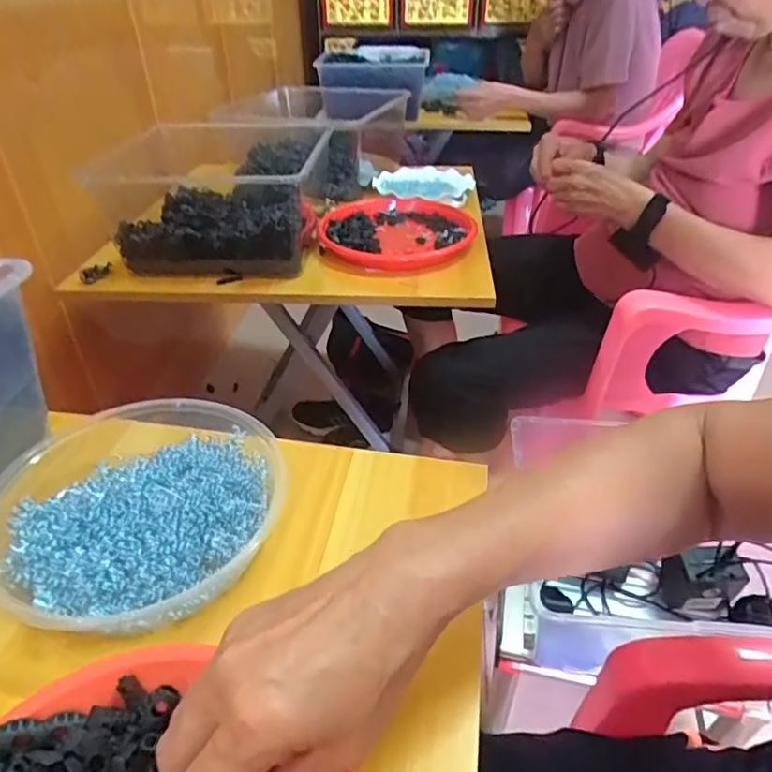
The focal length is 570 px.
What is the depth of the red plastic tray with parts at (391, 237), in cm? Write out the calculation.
Edge pixels: (316, 231), (474, 240)
Physical size ≈ 24.9 cm
Apparent size = sqrt((474 - 316)^2 + (240 - 231)^2) = 158 px
Distance from the camera = focal length * physical size / apparent size = 570 * 24.9 / 158 = 89.8 cm
